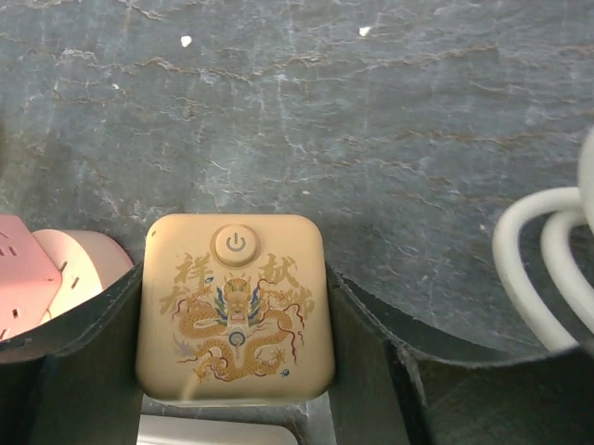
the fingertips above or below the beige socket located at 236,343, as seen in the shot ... above
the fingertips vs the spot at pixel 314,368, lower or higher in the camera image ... higher
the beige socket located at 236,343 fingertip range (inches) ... 2.0
